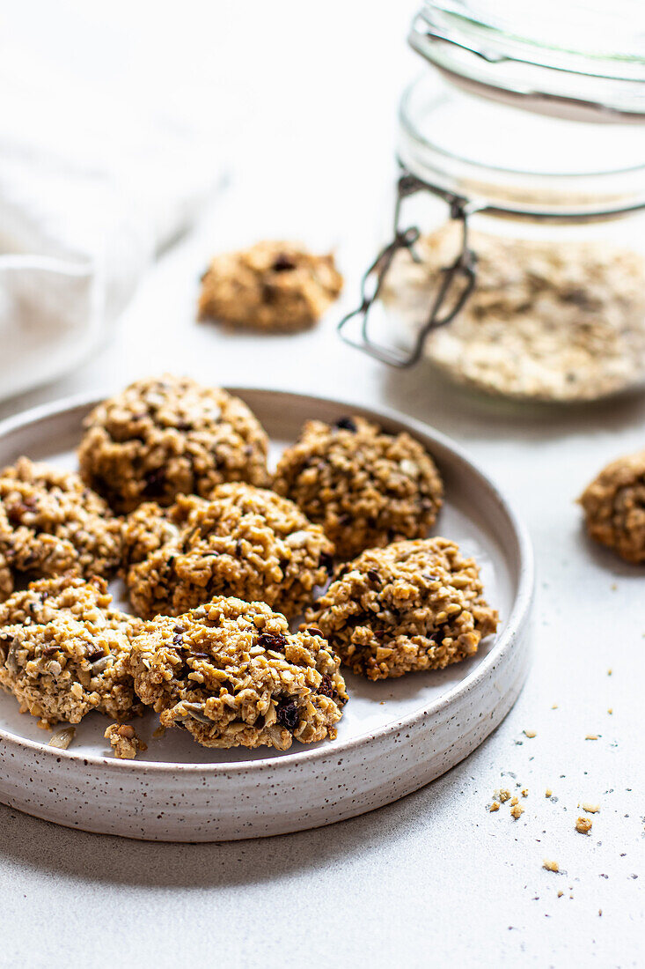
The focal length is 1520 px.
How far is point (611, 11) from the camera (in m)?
0.522
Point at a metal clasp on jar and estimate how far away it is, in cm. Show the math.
Pixel: (446, 288)
Edge pixels: (378, 359), (450, 193)
Size in pixels = √((450 − 378)² + (359 − 193)²) = 181 px
Actual size ≈ 6.8 cm
Depth = focal length × actual size / size in pixels = 1520 × 6.8 / 181 = 57.1 cm
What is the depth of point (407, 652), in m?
0.459
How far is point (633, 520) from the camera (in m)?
0.524
